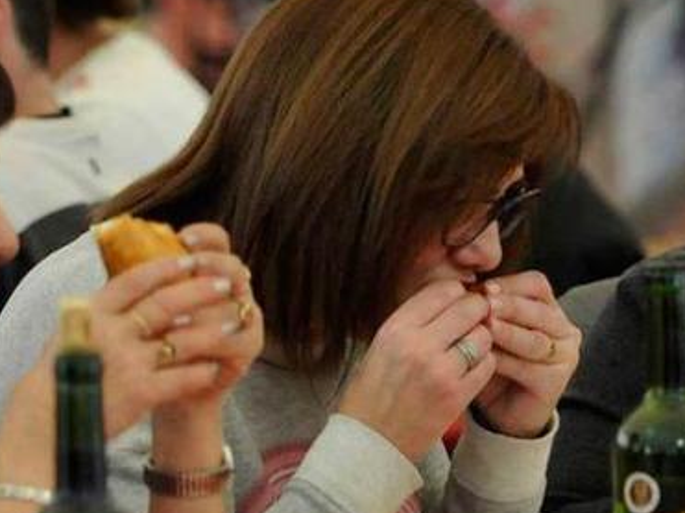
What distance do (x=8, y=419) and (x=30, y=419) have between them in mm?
27

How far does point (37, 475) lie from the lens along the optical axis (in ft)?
14.5

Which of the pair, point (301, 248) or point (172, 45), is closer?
point (301, 248)

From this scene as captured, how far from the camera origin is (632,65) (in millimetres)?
12693

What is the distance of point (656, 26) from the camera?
1265cm

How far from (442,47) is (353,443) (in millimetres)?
472

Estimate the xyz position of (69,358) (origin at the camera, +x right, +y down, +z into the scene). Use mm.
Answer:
(-175, 66, 3526)

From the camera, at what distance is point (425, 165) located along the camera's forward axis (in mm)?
5582

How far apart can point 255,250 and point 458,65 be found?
0.93 ft

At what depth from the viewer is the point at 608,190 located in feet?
41.9

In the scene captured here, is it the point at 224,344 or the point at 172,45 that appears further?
the point at 172,45

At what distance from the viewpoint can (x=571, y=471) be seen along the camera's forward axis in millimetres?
6450

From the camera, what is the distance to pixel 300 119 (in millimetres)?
5595

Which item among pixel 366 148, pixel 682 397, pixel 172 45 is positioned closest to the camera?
pixel 682 397

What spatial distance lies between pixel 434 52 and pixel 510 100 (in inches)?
3.8

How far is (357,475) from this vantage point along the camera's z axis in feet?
17.7

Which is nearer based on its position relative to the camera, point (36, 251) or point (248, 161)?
point (248, 161)

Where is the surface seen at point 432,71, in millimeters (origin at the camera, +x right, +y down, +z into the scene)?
(92, -190, 5622)

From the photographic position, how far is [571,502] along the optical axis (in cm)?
638

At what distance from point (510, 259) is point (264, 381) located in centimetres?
32

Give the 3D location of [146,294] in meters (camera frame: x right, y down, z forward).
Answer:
(-0.16, 0.03, 4.51)

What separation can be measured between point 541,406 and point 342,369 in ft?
0.73

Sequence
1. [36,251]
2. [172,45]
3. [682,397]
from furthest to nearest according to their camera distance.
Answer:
[172,45], [36,251], [682,397]
